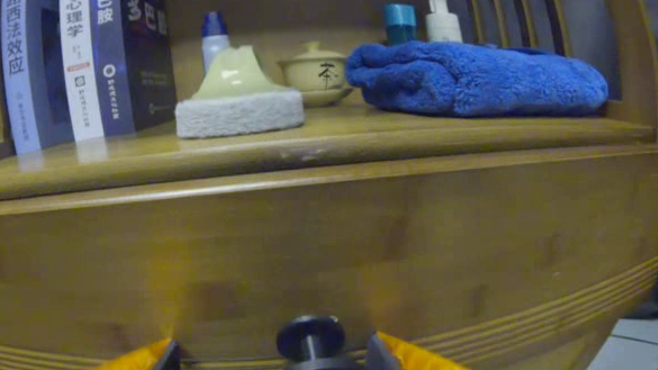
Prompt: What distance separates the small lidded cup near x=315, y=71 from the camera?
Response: Maybe 37 cm.

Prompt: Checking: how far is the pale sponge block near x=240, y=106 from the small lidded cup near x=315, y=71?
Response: 21 cm or so.

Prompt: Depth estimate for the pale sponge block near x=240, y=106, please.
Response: It's roughly 19 cm from the lens.

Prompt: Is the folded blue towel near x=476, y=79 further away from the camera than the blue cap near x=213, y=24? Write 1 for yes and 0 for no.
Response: 0

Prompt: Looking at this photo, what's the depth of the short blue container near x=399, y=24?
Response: Looks like 40 cm.

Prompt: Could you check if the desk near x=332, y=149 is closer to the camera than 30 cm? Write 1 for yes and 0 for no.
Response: 1

